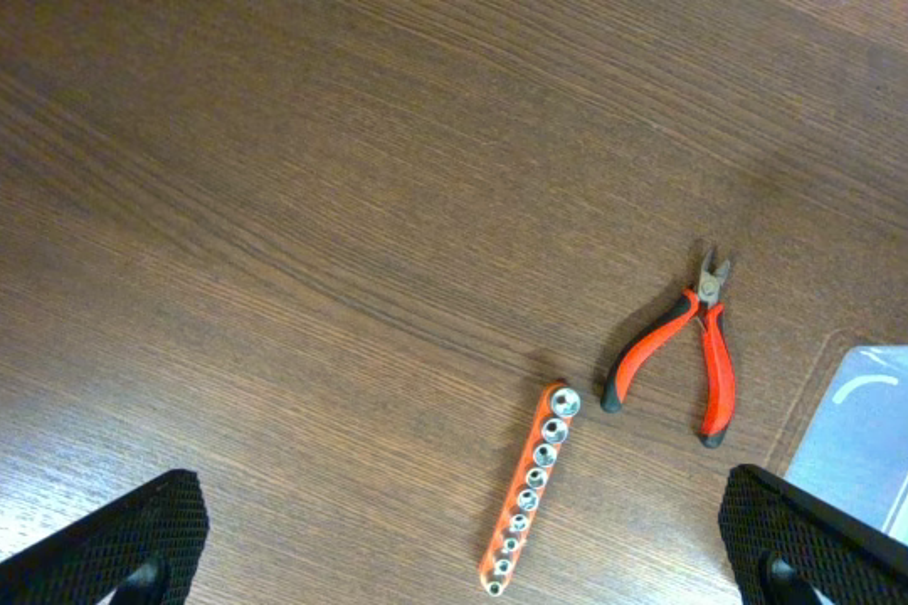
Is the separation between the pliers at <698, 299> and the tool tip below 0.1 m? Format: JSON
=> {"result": false}
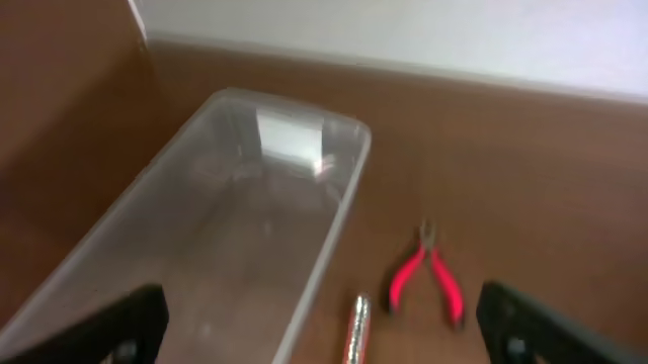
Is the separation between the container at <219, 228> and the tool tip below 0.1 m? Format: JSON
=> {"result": false}
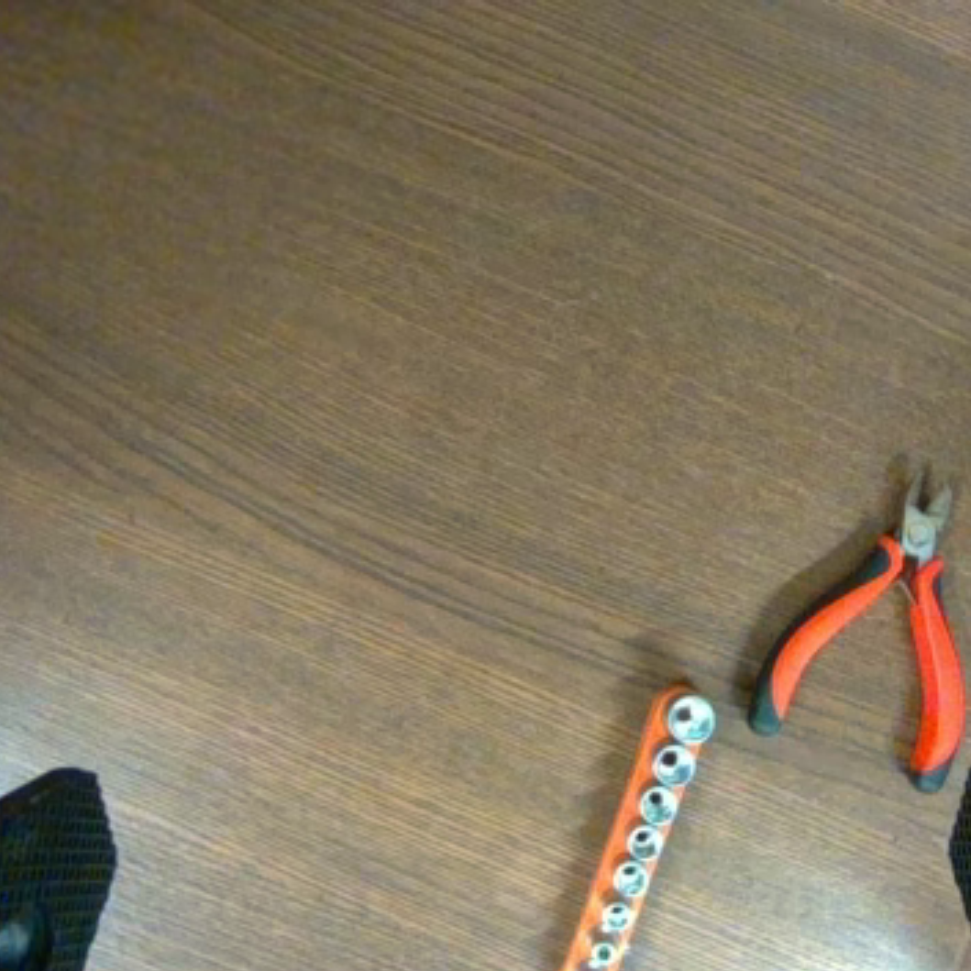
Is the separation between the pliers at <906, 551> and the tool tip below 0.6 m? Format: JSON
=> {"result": true}
